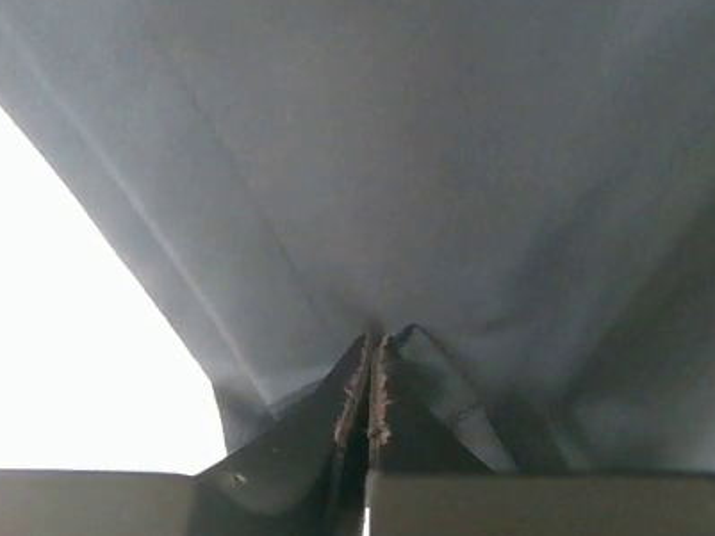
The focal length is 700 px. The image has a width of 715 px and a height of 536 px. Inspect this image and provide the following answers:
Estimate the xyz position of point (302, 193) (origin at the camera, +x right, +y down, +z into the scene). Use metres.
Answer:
(-0.009, -0.013, 0.123)

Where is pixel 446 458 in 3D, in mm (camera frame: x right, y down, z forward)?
(11, 23, 83)

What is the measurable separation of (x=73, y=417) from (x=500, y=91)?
0.443 ft

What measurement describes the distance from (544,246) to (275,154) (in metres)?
0.052

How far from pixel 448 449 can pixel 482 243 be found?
0.052 meters

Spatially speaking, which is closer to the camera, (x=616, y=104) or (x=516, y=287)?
(x=616, y=104)

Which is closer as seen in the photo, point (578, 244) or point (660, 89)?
point (660, 89)

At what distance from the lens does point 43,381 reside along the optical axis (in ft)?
0.565

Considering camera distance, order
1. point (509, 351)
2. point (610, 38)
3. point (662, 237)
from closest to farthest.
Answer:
1. point (610, 38)
2. point (662, 237)
3. point (509, 351)

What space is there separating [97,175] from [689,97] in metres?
0.100

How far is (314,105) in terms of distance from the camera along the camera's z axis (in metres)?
0.112

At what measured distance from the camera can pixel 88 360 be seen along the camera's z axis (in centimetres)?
16.7

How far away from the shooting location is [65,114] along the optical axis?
4.52 inches

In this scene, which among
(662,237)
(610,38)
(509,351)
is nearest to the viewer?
(610,38)

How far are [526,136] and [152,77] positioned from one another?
2.37 inches

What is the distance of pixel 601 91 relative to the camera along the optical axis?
0.355 ft

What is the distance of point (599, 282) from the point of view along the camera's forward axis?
5.28 inches

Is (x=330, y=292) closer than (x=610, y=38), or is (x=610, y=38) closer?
(x=610, y=38)

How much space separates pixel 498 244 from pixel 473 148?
0.021 metres

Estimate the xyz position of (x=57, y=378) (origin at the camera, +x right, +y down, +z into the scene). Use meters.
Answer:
(-0.071, 0.026, 0.171)

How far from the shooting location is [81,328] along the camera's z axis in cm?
16.1

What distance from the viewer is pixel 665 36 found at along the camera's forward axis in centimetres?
10.3

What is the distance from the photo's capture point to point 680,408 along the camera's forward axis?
14.6cm
